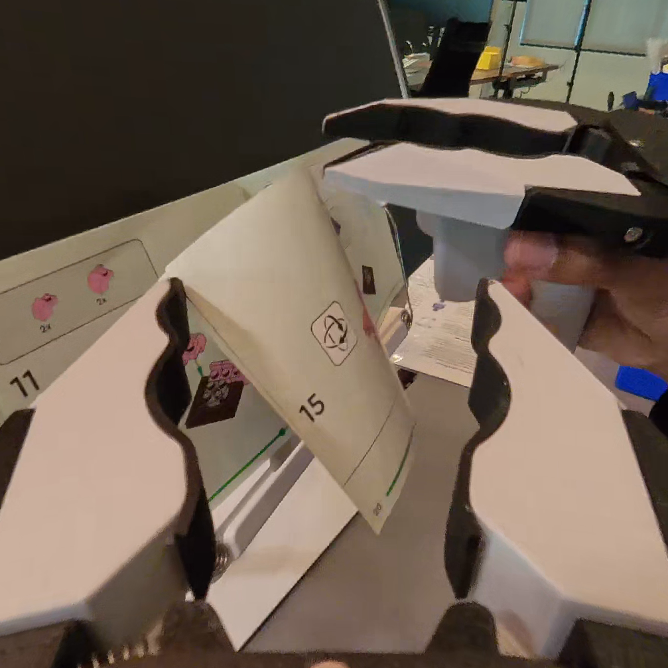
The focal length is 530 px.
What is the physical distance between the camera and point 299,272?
156 millimetres

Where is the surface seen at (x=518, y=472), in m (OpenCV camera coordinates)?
(0.027, 0.020, 0.078)

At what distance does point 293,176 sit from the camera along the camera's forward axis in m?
0.159

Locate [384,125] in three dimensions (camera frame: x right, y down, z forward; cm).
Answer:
(2.0, -8.2, 20.8)

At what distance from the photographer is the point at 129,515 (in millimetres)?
72

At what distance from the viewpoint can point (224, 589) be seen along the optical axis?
1.034ft

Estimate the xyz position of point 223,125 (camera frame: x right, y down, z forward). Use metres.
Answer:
(-0.045, -0.087, 0.222)

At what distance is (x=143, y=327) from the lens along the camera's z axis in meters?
0.110

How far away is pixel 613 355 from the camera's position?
243mm

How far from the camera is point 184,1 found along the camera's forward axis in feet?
0.684

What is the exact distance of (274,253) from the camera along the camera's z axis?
150 mm

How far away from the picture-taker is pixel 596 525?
7.0 centimetres
